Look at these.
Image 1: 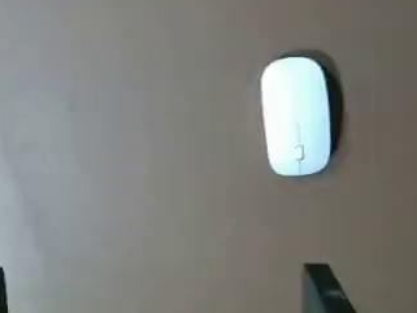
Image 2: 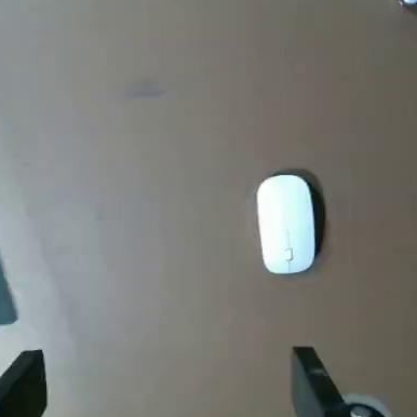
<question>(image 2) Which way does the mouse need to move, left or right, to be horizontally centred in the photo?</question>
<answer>left</answer>
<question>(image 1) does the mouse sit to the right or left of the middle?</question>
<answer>right</answer>
